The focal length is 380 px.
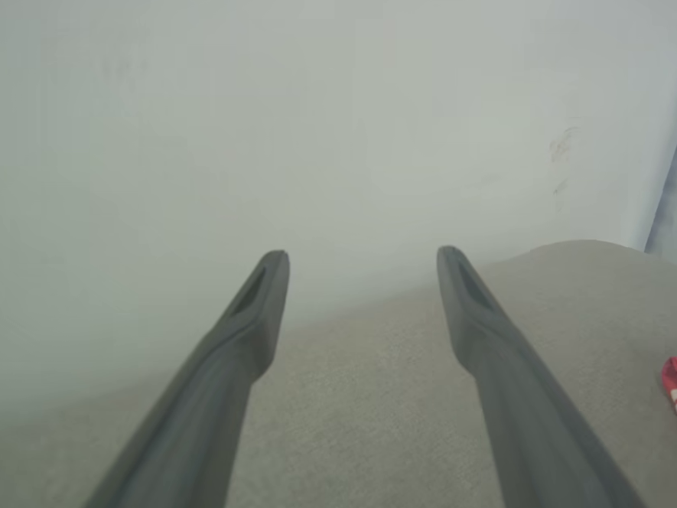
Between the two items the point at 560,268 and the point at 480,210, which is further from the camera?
the point at 480,210

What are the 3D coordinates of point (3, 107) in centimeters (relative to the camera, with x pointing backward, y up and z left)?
(-34.6, 13.0, 29.7)

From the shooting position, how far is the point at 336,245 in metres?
0.54

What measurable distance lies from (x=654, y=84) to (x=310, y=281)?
0.87m

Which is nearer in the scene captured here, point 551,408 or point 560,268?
point 551,408

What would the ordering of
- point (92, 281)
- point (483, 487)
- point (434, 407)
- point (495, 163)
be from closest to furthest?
point (483, 487) < point (434, 407) < point (92, 281) < point (495, 163)

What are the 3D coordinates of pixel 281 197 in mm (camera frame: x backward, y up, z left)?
(-479, 72, 70)

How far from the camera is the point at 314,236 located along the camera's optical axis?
51.8 cm

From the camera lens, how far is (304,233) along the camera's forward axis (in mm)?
510

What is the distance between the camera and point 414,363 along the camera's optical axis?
32.0cm

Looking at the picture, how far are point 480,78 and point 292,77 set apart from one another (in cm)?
29.5

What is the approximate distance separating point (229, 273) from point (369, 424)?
28.7 centimetres

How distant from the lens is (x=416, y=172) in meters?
0.55

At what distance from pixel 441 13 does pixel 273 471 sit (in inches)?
21.57

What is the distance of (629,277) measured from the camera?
0.43m

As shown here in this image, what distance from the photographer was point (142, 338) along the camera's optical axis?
0.47m

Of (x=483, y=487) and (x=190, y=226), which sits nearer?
(x=483, y=487)

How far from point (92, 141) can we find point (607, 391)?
508 millimetres

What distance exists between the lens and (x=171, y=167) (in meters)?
0.42

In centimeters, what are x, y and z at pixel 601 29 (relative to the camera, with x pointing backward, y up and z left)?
(-60.5, 41.2, -48.0)

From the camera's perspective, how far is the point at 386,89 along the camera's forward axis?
19.08 inches

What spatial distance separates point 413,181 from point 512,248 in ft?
0.98

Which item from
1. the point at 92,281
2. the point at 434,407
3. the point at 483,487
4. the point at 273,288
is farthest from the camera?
the point at 92,281
